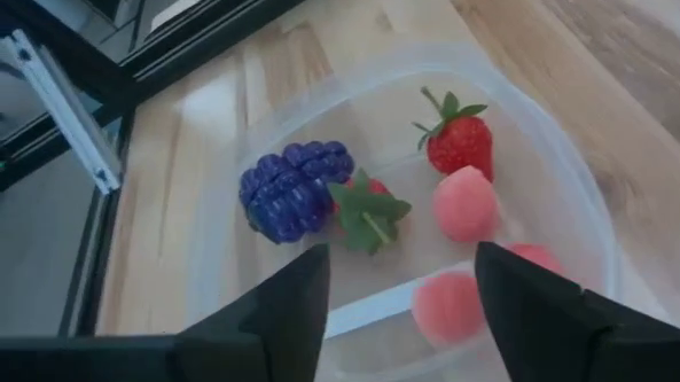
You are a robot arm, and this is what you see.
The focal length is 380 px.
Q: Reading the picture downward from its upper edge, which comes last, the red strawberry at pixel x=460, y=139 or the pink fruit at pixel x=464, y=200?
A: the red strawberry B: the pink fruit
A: B
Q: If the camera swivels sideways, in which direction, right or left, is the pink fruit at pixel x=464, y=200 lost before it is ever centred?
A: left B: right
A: A
